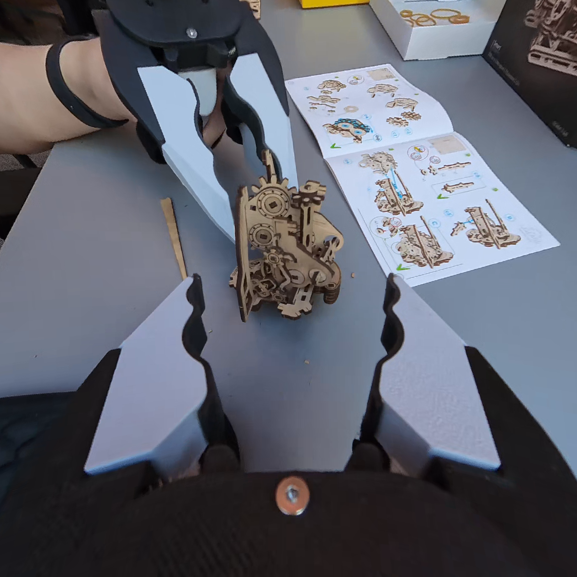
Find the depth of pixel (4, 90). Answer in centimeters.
Somewhere near 27.3 centimeters.
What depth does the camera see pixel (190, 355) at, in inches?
Its depth is about 3.4 inches.
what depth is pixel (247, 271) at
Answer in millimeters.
It's 160 millimeters away.
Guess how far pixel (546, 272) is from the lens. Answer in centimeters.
Roughly 20.6 centimeters from the viewpoint.
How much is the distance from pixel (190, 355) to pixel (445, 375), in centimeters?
roughly 7.3 centimeters
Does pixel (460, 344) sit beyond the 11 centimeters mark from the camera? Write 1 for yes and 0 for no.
0
